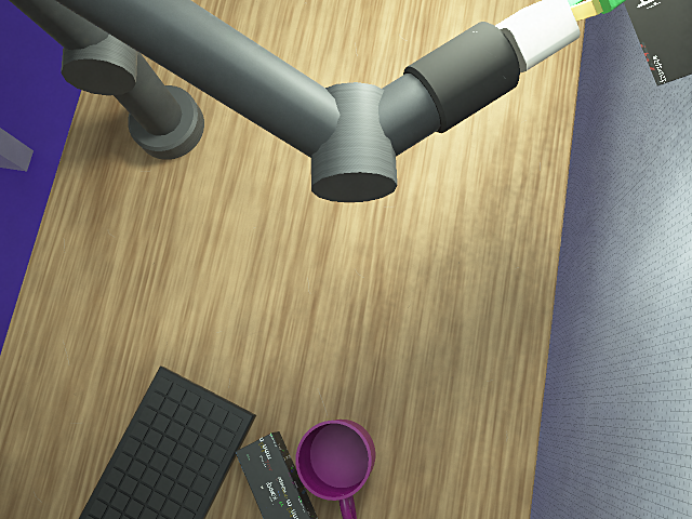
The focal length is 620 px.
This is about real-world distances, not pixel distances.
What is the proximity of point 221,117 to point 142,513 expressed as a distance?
1.624 ft

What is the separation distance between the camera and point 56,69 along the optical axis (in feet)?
6.231

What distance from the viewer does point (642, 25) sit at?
21.88 inches

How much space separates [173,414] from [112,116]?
410 millimetres

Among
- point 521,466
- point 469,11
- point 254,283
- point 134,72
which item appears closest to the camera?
point 134,72

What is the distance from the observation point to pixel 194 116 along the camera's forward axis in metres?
0.784

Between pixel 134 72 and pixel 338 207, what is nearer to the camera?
pixel 134 72

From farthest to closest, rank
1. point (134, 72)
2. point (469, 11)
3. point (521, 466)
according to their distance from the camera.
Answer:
1. point (469, 11)
2. point (521, 466)
3. point (134, 72)

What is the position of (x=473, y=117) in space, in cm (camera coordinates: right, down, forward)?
(16.2, -18.1, 78.3)

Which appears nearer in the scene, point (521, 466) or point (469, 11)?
point (521, 466)

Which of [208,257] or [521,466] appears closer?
[521,466]

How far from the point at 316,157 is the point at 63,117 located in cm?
163.3

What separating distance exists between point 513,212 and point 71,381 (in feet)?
1.891

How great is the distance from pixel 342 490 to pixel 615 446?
423 millimetres

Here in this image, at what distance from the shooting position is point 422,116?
19.54 inches

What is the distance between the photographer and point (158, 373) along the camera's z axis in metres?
0.730

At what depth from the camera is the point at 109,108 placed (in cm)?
83.8

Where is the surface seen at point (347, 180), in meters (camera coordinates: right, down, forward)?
(0.001, -0.063, 0.486)

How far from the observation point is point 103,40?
0.599 m

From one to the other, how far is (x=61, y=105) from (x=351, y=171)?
169.2 cm

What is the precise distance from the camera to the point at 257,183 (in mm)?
790

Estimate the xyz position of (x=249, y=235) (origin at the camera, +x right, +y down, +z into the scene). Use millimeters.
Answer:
(-122, -31, 775)

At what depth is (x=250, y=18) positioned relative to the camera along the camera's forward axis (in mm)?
850
